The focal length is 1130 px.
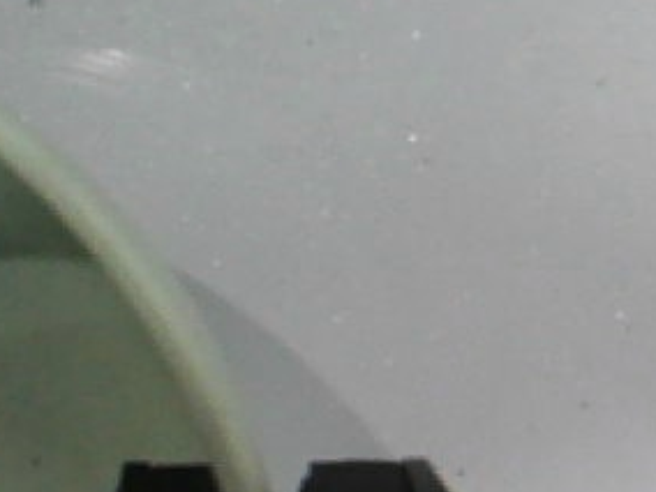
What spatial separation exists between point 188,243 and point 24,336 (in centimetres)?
2.6

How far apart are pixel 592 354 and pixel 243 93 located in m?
0.059

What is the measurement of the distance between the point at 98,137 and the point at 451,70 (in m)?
0.050

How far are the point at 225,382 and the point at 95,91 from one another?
45 millimetres

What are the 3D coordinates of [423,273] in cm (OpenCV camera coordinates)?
(1.3, 0.4, 15.6)

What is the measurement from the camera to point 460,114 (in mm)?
154

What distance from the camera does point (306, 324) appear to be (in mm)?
158

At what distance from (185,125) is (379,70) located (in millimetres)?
28

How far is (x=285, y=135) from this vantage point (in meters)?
0.157

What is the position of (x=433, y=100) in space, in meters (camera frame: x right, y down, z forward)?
(0.014, -0.020, 0.154)

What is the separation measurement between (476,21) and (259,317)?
0.050 metres

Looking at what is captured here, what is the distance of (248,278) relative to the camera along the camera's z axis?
6.25 inches

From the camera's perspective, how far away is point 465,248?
155 millimetres

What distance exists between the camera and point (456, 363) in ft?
0.513

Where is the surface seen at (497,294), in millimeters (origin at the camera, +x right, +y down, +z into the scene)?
(23, 7, 155)

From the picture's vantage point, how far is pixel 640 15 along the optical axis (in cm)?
15.0

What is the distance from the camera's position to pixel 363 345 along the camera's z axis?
0.158 meters

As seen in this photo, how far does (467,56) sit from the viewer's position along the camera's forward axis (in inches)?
6.02
